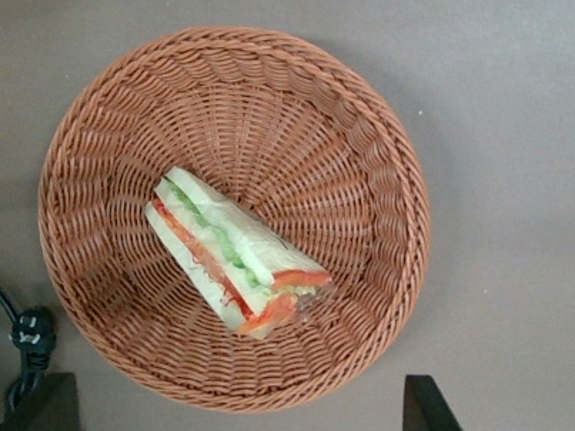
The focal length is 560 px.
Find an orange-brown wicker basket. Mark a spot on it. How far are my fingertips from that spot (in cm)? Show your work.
Where the fingertips would meet: at (245, 381), depth: about 16.3 cm
Orange-brown wicker basket: at (256, 110), depth: about 42.7 cm
Forward = object depth - fingertip depth = 42.7 - 16.3 = 26.4 cm
Right of the fingertips: about -1.1 cm
Down from the fingertips: about -12.5 cm
Straight-line distance = sqrt(forward^2 + right^2 + down^2) = sqrt(26.4^2 + (-1.1)^2 + (-12.5)^2) = 29.2 cm
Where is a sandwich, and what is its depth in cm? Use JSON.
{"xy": [251, 276], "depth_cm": 34.7}
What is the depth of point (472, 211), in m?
0.440
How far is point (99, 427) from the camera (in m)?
0.518
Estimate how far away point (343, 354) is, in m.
0.423
